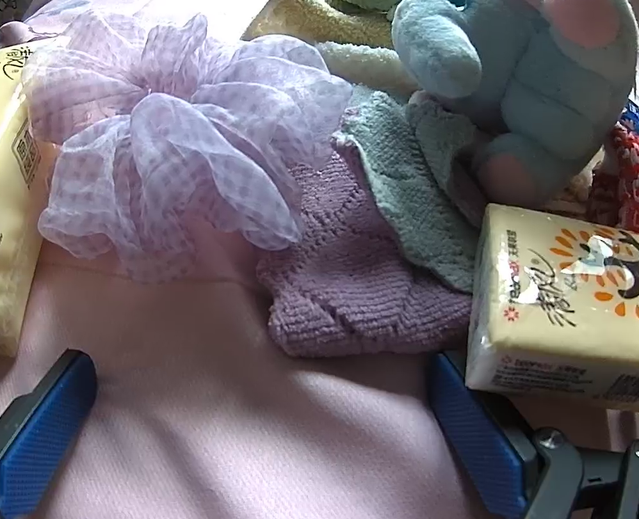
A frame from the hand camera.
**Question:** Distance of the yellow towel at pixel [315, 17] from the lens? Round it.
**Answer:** Approximately 18 cm.

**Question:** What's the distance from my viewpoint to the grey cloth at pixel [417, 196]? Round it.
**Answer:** Approximately 12 cm.

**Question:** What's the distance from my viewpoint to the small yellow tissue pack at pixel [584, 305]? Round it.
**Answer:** Approximately 8 cm.

